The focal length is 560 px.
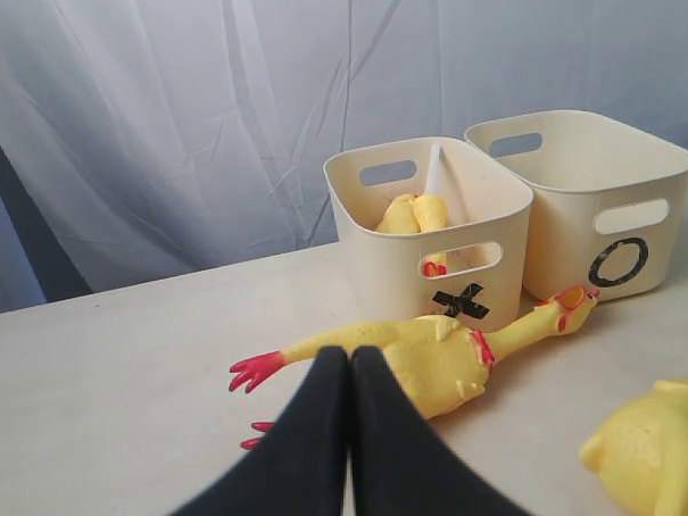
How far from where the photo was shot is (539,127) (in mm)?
758

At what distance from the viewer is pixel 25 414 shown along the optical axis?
0.56m

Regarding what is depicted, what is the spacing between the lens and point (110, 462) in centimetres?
49.7

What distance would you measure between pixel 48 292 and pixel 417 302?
0.82 m

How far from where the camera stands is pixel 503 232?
50.4 centimetres

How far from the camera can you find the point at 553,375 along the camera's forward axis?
20.78 inches

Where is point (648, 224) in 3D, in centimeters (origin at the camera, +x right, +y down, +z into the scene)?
(30.2, -3.4, 55.9)

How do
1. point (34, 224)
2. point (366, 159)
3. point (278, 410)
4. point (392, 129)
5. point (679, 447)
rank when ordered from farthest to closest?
point (34, 224) > point (392, 129) > point (366, 159) > point (278, 410) > point (679, 447)

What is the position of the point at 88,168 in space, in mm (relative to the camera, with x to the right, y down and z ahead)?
(-407, -143, 894)

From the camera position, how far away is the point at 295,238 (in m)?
0.96

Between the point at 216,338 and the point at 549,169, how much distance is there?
502 mm

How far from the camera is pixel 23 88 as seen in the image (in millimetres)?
808

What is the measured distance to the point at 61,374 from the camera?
608 mm

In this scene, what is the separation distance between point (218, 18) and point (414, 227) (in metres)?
0.40

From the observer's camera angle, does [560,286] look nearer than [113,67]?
Yes

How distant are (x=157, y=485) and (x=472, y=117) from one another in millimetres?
703

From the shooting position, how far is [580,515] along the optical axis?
408 millimetres

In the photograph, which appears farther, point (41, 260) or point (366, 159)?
point (41, 260)

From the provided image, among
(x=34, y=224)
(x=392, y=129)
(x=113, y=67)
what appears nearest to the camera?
(x=113, y=67)

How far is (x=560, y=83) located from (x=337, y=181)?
46.2cm

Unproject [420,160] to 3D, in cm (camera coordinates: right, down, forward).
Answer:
(9.8, -12.5, 71.6)

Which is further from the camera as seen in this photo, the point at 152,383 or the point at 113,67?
the point at 113,67

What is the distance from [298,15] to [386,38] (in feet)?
0.43
